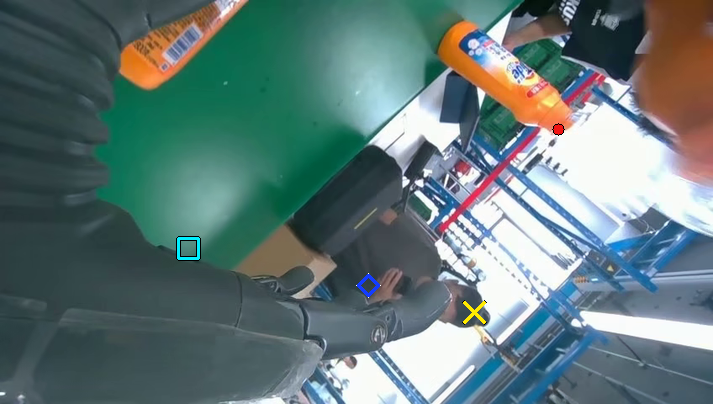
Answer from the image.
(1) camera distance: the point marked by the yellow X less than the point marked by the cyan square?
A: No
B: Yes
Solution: A
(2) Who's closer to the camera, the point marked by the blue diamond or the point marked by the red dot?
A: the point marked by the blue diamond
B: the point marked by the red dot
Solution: B
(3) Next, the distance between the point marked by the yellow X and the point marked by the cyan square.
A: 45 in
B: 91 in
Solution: A
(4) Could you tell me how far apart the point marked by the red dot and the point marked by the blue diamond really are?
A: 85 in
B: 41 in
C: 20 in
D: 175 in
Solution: B
